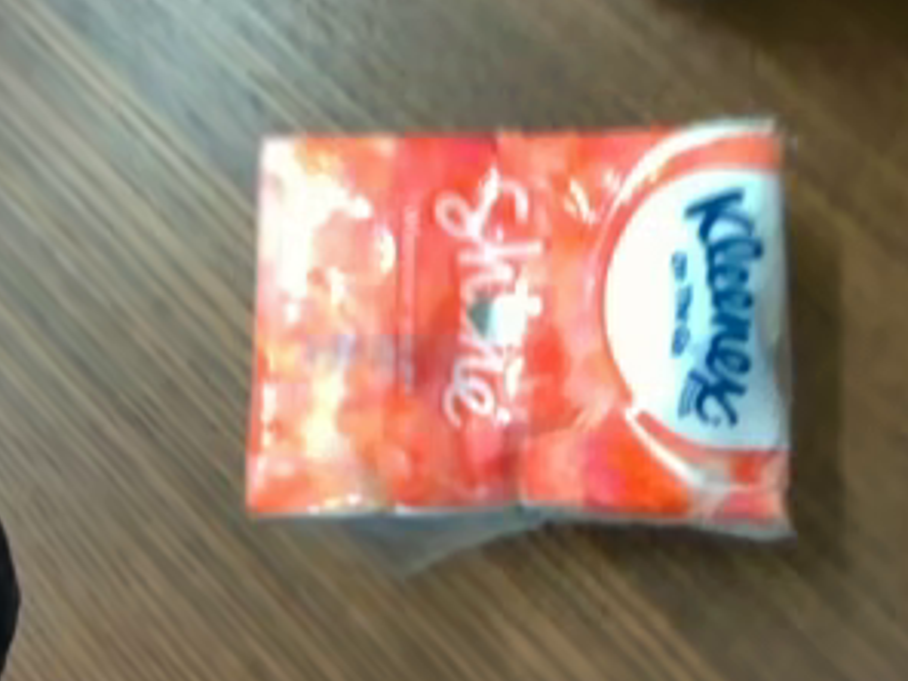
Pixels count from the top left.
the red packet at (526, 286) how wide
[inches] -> 1.9 inches.
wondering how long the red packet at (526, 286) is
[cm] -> 6.9 centimetres.
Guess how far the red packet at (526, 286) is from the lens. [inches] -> 5.1 inches.
